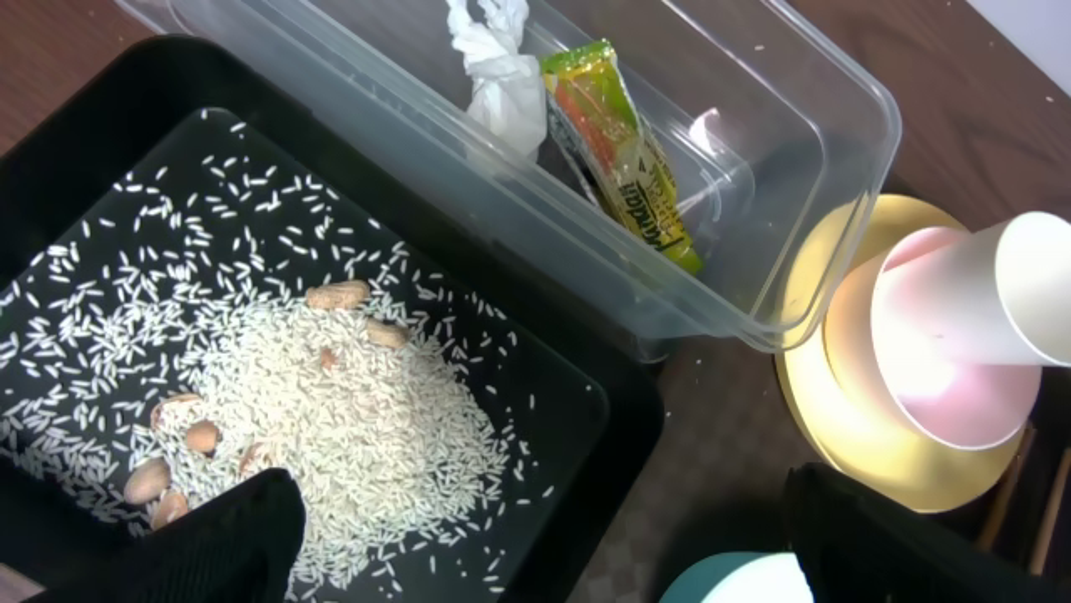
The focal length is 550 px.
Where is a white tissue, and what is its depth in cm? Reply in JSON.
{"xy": [507, 108], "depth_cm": 25.5}
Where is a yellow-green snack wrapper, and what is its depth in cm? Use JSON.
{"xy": [599, 131], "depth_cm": 27.8}
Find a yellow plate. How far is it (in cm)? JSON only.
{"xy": [931, 476], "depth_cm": 31.3}
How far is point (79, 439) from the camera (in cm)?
21.3
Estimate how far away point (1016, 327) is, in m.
0.240
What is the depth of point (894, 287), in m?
0.300
